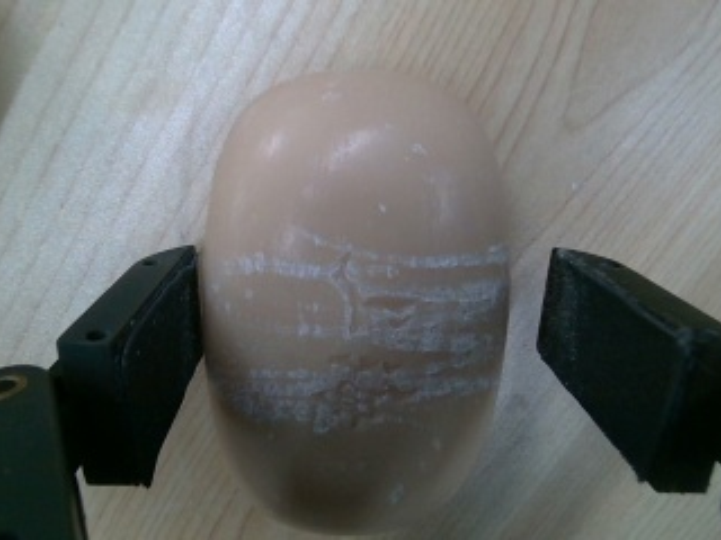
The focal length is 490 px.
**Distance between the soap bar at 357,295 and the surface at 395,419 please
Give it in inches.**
0.8 in

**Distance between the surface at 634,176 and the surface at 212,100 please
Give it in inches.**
3.7 in

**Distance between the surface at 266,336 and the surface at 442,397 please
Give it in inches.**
1.1 in

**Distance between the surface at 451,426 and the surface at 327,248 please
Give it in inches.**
1.4 in

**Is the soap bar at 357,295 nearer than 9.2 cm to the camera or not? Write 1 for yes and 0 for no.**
1

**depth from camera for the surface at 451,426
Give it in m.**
0.080 m

